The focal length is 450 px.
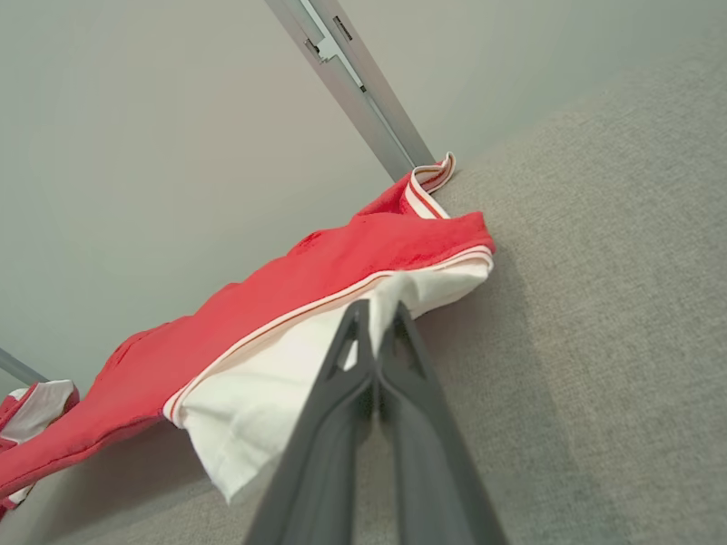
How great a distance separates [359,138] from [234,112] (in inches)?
7.14

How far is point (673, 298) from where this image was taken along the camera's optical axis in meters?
0.165

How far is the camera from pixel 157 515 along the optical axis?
254 millimetres

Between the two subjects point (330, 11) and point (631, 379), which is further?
point (330, 11)

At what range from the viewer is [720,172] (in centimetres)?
19.4

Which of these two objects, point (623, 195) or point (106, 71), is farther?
point (106, 71)

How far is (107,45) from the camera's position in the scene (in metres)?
0.592

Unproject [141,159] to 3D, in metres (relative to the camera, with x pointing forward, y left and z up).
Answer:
(0.675, 0.340, 0.173)

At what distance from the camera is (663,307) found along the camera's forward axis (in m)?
0.165

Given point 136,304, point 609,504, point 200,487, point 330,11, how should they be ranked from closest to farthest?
point 609,504 → point 200,487 → point 330,11 → point 136,304

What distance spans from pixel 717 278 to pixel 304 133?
564 millimetres

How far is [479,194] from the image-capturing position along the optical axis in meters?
0.303

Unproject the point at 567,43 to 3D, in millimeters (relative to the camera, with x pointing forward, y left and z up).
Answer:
(560, -256, 288)

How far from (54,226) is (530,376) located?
83.5cm

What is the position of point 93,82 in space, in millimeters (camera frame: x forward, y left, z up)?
(619, 382, 268)

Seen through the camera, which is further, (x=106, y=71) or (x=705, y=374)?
(x=106, y=71)

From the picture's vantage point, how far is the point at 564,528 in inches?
5.28

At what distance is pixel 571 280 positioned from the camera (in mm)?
197

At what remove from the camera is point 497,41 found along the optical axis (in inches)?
22.22

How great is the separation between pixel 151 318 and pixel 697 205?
862mm

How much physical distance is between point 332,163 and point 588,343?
1.779ft

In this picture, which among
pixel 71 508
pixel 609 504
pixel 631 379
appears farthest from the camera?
pixel 71 508

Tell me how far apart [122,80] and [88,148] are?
127 millimetres
